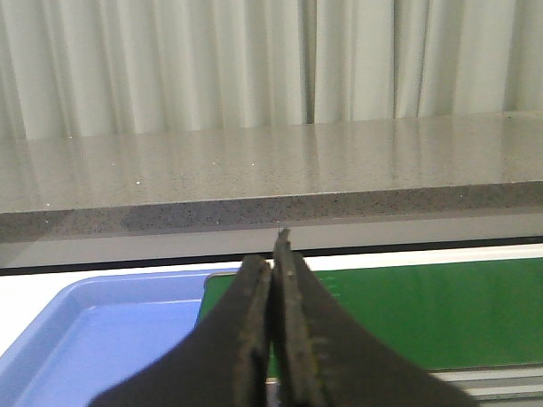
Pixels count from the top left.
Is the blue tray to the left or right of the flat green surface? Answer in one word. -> Left
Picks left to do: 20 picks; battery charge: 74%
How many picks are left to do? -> There are 20 picks left to do.
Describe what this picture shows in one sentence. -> A dark, blurry gripper reaches over a blue tray and a flat green surface, with a speckled stone-like counter and pale vertical folds behind them.
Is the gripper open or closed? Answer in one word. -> Closed
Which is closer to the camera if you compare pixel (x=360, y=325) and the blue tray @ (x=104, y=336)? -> pixel (x=360, y=325)
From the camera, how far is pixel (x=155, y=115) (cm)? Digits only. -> 111.3
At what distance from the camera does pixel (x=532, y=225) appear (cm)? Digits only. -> 61.7
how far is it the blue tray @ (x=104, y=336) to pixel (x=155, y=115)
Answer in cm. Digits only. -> 73.6
